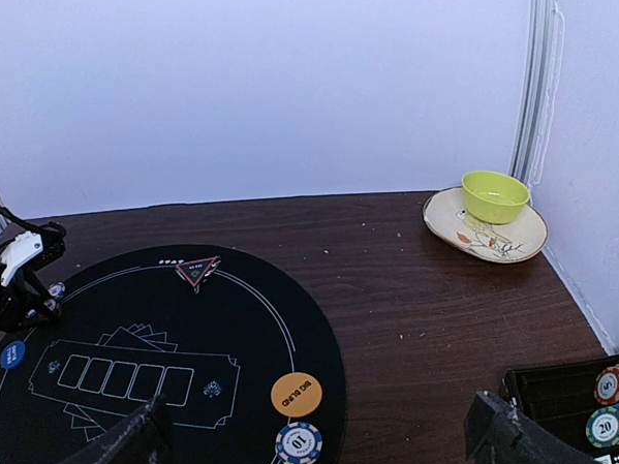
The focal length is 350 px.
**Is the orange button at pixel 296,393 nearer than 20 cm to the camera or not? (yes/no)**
No.

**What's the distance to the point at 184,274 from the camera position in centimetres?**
The camera sees the point at 184,274 at a depth of 46.5 cm.

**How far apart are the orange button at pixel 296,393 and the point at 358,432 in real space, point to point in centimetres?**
The segment joining the orange button at pixel 296,393 and the point at 358,432 has a length of 7.0 cm.

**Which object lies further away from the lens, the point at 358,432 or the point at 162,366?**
Between the point at 358,432 and the point at 162,366, the more distant from the lens is the point at 162,366.

